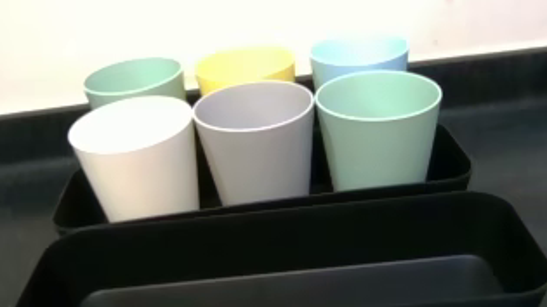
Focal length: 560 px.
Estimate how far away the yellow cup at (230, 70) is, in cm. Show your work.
True size: about 7.2 cm
Endpoints: (196, 76), (294, 60)
Size in the image = sqrt((294 - 196)^2 + (76 - 60)^2) = 99 px
Distance from the camera = focal length * true size / size in the image = 560 * 7.2 / 99 = 40.7 cm
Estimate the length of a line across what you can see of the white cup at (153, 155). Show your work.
True size: about 6.6 cm
Endpoints: (81, 166), (193, 149)
Size in the image = sqrt((193 - 81)^2 + (166 - 149)^2) = 113 px
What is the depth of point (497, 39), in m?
0.480
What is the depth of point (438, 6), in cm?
46.1
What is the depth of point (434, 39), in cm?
47.4
